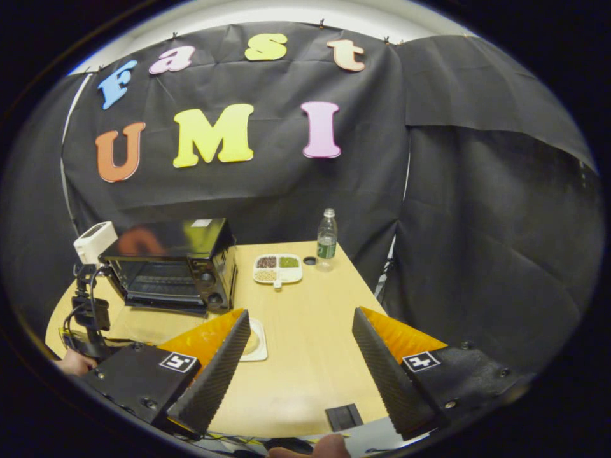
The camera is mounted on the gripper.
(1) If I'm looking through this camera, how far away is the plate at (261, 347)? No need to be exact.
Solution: approx. 368 millimetres
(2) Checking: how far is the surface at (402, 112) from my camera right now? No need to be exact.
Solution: approx. 768 millimetres
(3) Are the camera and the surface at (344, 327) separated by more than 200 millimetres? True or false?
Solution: true
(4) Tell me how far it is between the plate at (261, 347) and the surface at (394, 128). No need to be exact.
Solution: approx. 1085 millimetres
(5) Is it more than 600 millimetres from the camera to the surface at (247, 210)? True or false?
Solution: true
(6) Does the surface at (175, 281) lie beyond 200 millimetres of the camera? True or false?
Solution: true
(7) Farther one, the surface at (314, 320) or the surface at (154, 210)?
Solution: the surface at (154, 210)
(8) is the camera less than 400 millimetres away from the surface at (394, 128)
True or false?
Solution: false
